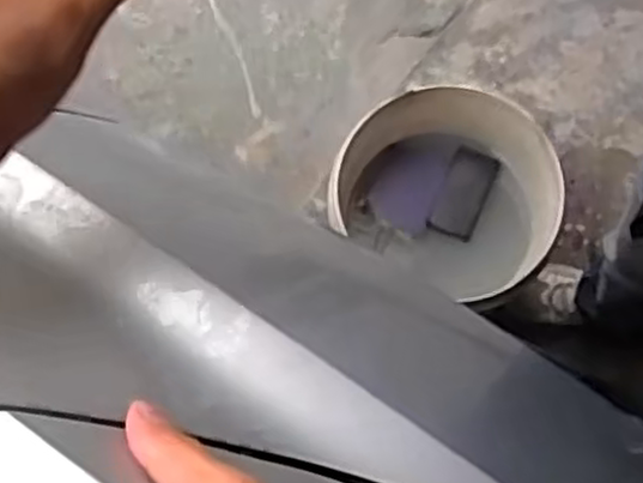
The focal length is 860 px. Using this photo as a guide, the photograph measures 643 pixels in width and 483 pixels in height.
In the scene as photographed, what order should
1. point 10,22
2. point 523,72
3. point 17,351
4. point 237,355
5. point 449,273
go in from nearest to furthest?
point 10,22, point 17,351, point 237,355, point 449,273, point 523,72

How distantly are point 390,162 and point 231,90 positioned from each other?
353 mm

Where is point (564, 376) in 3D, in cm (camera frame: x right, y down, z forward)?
(14.7, 8.2, 51.4)

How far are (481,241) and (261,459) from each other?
0.909m

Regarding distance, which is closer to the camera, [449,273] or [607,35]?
[449,273]

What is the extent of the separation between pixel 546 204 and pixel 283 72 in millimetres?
550

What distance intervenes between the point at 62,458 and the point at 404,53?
1.358 meters

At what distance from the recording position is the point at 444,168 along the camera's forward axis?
50.42 inches

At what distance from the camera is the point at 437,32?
1.575 metres

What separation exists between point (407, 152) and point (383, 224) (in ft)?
0.430

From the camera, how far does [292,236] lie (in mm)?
1444

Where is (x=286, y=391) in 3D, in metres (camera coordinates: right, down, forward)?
(-0.016, 0.068, 0.392)

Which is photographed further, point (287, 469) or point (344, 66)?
point (344, 66)

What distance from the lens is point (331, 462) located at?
379 millimetres

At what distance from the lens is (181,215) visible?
1.439 meters

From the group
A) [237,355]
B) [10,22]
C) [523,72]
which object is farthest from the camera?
[523,72]

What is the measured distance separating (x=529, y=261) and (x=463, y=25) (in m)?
0.614

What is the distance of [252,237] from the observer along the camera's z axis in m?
1.443

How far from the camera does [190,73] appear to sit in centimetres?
148.7

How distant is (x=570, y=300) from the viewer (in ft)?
4.473

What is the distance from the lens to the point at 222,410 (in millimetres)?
377

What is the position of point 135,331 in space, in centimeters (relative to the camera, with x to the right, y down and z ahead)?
(-8.3, 4.0, 38.6)
